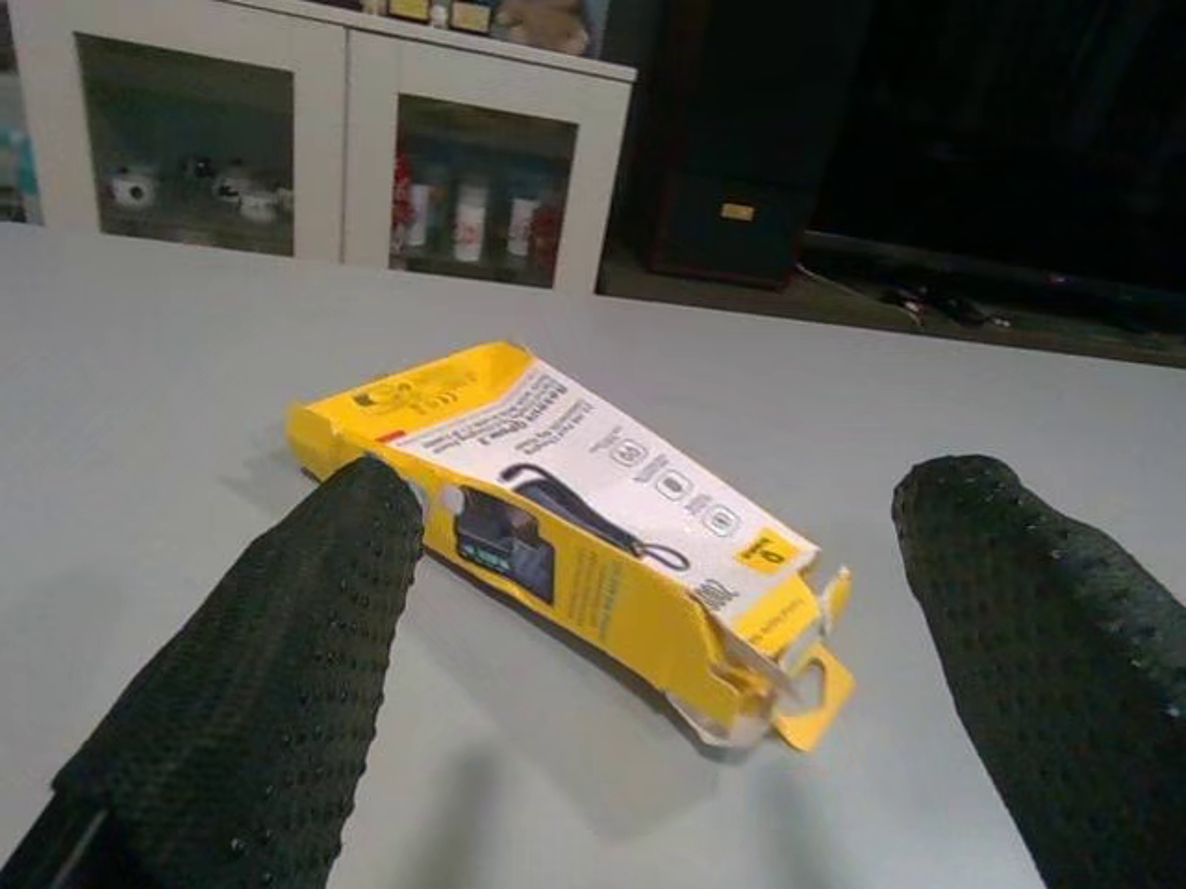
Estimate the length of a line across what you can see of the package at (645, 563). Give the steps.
Physical size ≈ 22.2 cm
Edges: (375, 379), (843, 699)
Apparent size = √((843 − 375)² + (699 − 379)²) = 567 px
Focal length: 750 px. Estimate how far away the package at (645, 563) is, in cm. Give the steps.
Depth = focal length × physical size / apparent size = 750 × 22.2 / 567 = 29.4 cm
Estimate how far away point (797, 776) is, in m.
0.207
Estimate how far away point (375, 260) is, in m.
1.046
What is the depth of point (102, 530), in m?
0.247
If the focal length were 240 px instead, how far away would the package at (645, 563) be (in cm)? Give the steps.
Depth = focal length × physical size / apparent size = 240 × 22.2 / 567 = 9.4 cm
